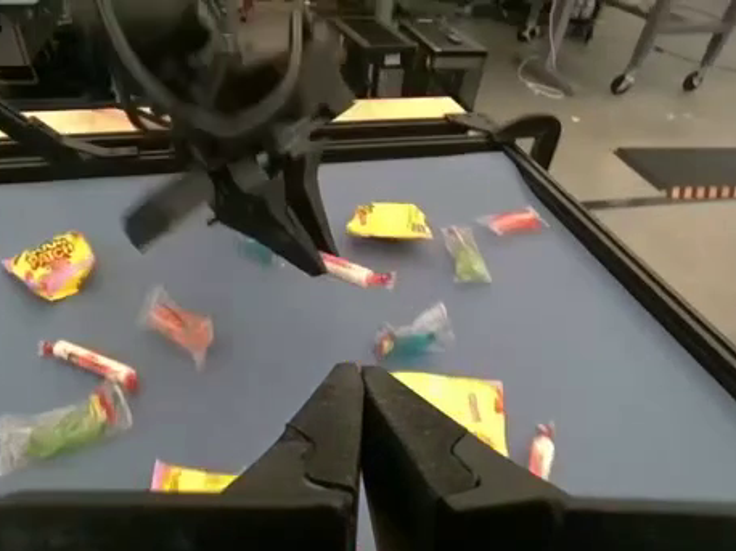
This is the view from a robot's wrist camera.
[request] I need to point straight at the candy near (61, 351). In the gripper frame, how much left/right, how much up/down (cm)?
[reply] In gripper coordinates, pointing the fingers straight at the candy near (61, 351) calls for a shift of 18.9 centimetres to the left and 11.2 centimetres down.
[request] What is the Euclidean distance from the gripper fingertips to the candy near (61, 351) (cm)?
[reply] The fingertips are 31.9 centimetres from the candy near (61, 351).
